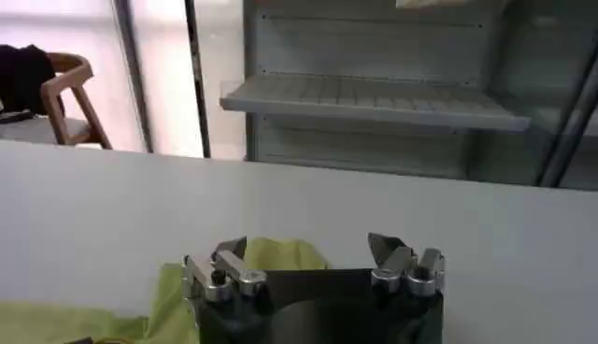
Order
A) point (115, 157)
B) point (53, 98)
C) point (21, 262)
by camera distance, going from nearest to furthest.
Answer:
point (21, 262), point (115, 157), point (53, 98)

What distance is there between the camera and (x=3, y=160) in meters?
0.413

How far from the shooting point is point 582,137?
31.51 inches

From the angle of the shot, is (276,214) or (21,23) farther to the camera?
(21,23)

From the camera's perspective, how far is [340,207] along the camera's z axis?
1.102 ft

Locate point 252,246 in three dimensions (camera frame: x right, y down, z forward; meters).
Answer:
(-0.044, 0.060, 0.274)

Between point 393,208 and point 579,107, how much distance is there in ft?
2.374

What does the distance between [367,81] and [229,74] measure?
59.8 centimetres

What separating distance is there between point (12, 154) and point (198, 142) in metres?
1.302

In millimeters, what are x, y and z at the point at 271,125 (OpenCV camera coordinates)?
(-134, -225, 1335)

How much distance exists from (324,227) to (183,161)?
0.234 m

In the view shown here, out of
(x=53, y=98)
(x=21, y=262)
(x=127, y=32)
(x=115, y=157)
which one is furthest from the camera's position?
(x=127, y=32)

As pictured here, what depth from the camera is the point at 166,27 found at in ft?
4.796

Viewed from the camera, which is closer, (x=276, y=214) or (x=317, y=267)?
(x=317, y=267)

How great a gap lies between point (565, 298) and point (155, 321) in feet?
0.997

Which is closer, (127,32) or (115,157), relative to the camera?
(115,157)

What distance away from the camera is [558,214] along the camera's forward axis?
0.338 m

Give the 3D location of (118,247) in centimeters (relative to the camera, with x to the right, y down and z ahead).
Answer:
(-16.4, 6.1, 27.2)

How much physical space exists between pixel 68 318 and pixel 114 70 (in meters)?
1.766

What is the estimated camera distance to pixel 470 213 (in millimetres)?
334

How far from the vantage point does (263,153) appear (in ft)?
4.574

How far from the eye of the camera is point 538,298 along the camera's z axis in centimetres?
23.6

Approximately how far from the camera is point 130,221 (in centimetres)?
30.6
